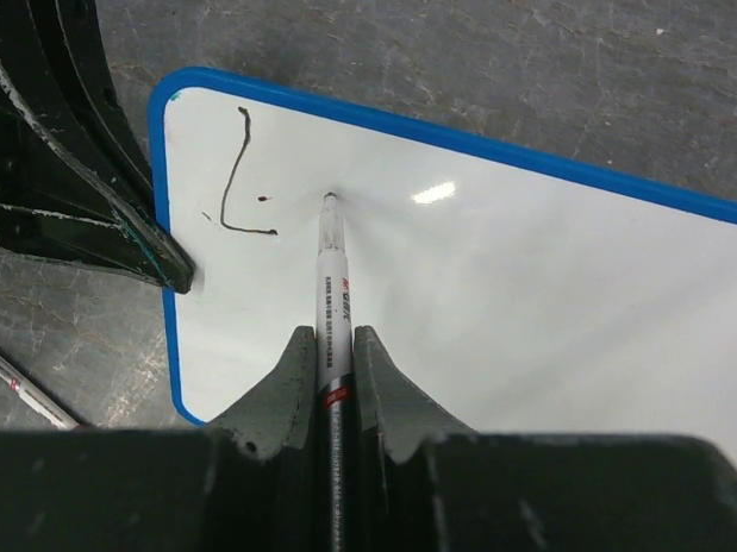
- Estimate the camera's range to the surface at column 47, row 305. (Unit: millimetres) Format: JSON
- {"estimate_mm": 319}
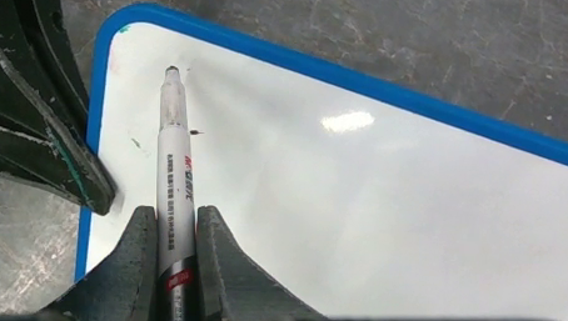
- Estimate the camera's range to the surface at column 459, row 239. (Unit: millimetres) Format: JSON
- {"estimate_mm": 205}
